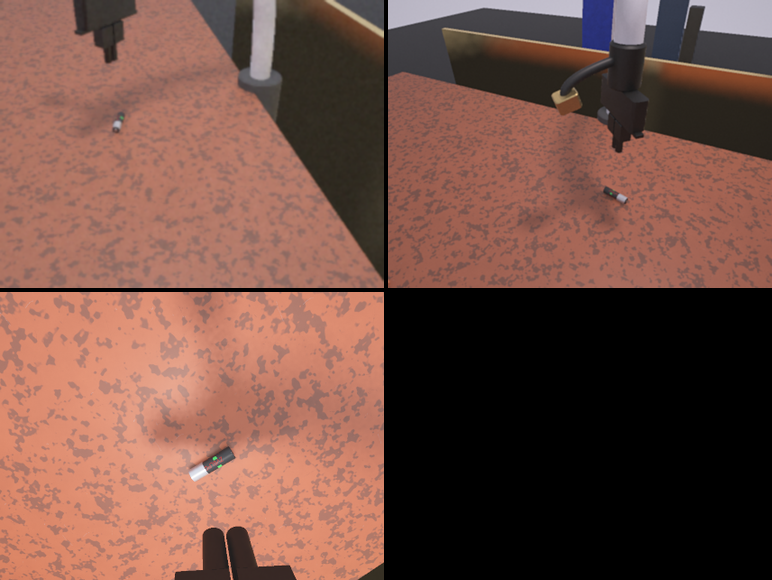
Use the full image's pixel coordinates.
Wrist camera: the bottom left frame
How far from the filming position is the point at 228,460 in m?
0.218

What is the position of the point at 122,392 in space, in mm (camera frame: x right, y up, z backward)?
(-66, 41, -216)

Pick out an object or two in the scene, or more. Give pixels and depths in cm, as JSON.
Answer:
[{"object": "battery", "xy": [211, 463], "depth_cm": 21.9}]

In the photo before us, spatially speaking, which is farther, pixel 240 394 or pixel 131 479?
pixel 131 479

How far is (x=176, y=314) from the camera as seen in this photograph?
0.196m

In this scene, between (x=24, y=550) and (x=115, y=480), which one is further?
(x=24, y=550)

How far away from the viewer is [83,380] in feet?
0.704

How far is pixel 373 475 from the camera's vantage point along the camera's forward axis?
232 mm

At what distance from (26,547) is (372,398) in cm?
42.4

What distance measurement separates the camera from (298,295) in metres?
0.188

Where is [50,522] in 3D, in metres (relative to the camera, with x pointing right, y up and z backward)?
(-0.165, -0.101, -0.261)

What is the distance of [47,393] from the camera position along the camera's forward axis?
21.9 centimetres

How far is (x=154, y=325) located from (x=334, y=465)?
233 millimetres

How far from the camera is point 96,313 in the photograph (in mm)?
199

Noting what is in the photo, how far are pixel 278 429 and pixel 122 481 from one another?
176mm

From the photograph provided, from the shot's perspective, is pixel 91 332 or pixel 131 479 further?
pixel 131 479

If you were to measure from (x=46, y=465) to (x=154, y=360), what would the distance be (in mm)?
160

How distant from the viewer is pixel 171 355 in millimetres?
205
